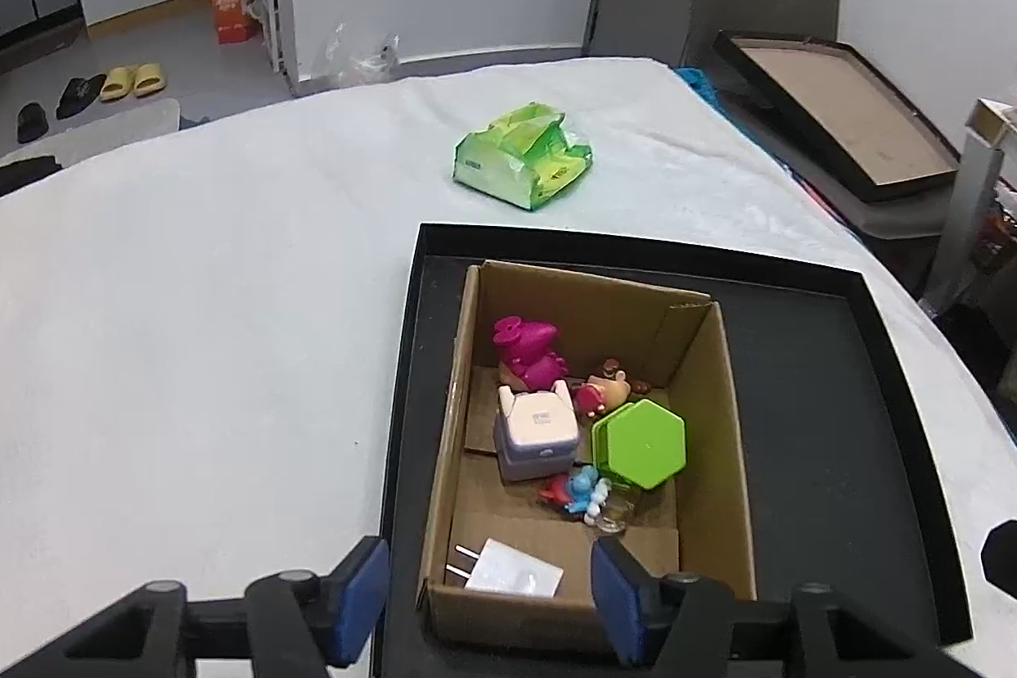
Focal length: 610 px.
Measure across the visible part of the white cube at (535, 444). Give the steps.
Real size ≈ 5.4 cm
Endpoints: (534, 479), (539, 392)
Size in pixels = √((539 - 534)² + (479 - 392)²) = 87 px
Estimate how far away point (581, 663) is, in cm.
32.0
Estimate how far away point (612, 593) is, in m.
0.113
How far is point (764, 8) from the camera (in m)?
0.810
